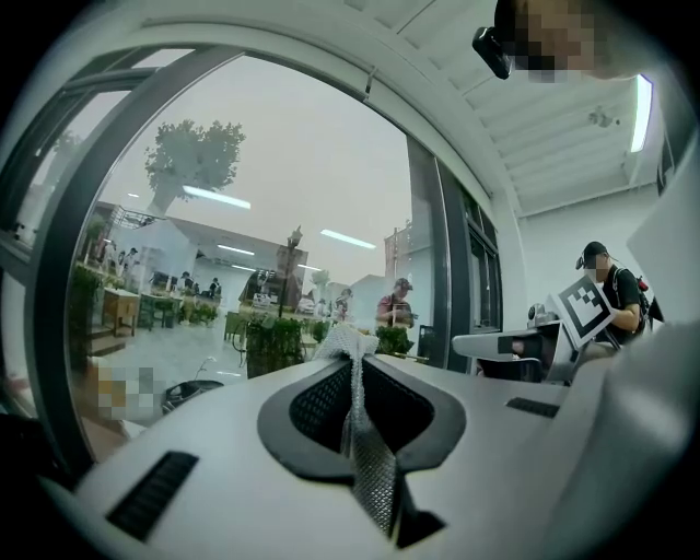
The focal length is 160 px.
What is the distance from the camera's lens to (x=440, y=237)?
3.335 feet

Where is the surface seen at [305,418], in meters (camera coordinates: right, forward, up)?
(-0.027, 0.077, -0.081)

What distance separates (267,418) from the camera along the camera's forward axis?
6.4 centimetres

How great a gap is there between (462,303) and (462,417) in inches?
36.66

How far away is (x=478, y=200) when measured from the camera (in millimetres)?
1082

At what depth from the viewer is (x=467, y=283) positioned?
0.808m

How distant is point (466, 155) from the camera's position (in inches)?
42.65

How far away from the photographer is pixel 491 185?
4.288 feet

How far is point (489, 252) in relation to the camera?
4.172ft

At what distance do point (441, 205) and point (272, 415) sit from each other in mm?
1329

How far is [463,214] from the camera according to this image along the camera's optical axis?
892 millimetres

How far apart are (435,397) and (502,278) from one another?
1928mm

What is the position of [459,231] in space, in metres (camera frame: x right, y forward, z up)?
(0.666, 0.897, 0.292)
